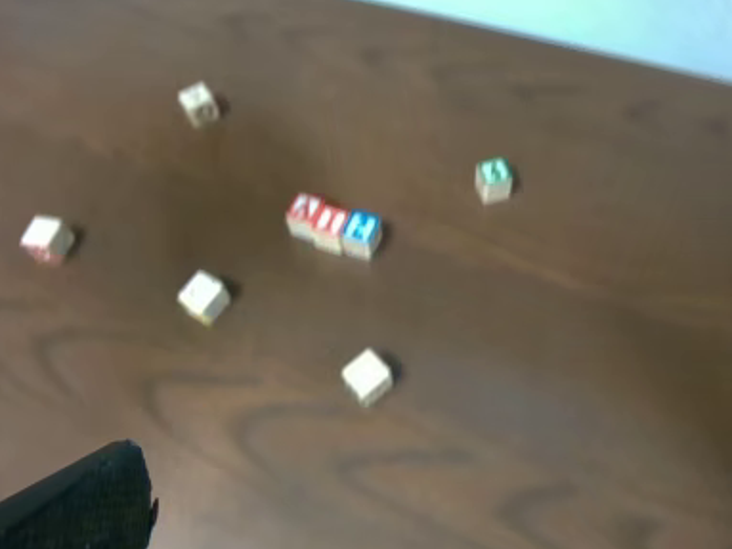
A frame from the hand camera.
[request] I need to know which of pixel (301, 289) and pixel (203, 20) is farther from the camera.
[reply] Pixel (203, 20)
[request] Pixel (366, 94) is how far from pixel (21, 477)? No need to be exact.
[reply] Roughly 20 inches
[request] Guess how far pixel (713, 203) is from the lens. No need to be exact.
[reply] Roughly 24 inches
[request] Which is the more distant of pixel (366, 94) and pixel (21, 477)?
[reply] Pixel (366, 94)
